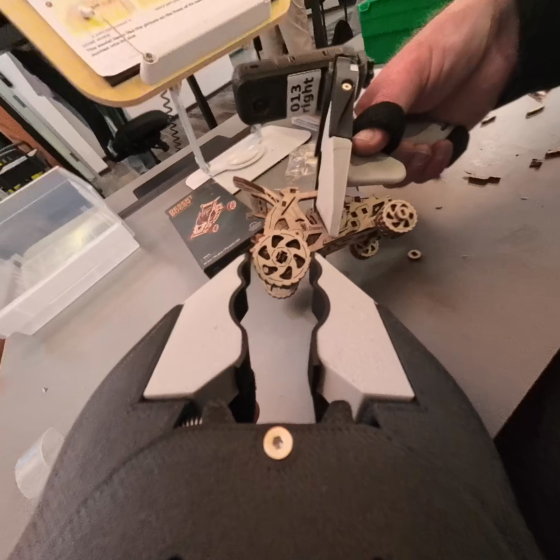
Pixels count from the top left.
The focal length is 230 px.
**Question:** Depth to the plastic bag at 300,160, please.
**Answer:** 35.0 centimeters

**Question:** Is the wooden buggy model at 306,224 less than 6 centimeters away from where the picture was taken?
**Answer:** no

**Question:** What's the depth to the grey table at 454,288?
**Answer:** 18.5 centimeters

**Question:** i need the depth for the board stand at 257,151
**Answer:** 43.3 centimeters

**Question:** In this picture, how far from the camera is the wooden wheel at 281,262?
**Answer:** 13.8 centimeters

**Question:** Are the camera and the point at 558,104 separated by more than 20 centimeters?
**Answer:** yes

